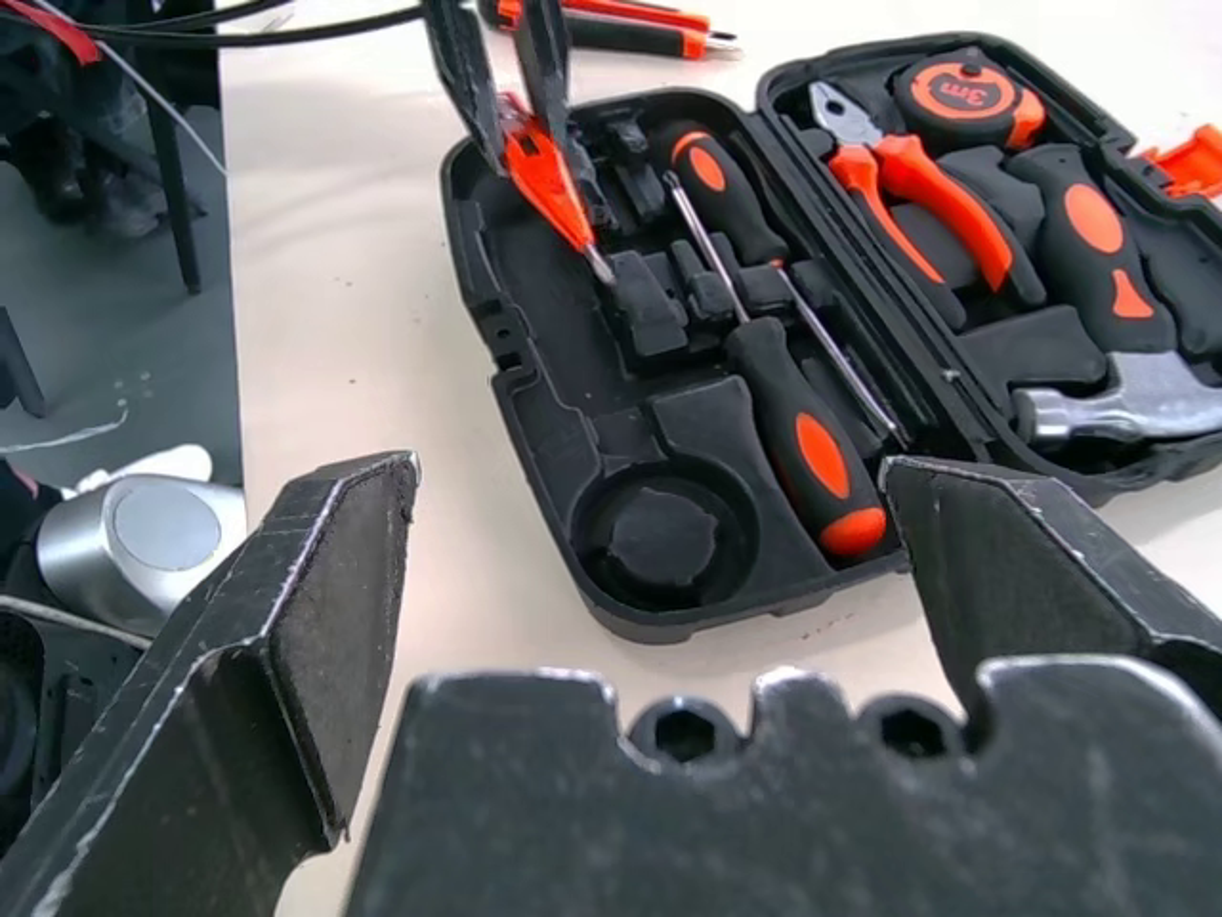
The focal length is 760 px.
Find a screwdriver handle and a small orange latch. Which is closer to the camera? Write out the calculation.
Screwdriver handle: at (1089, 253), depth ≈ 28.7 cm
Small orange latch: at (1194, 163), depth ≈ 32.0 cm
Compare the depths: 28.7 < 32.0
Closer to the camera: screwdriver handle
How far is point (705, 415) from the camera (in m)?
0.26
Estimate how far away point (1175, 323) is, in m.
0.28
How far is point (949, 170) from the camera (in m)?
0.32
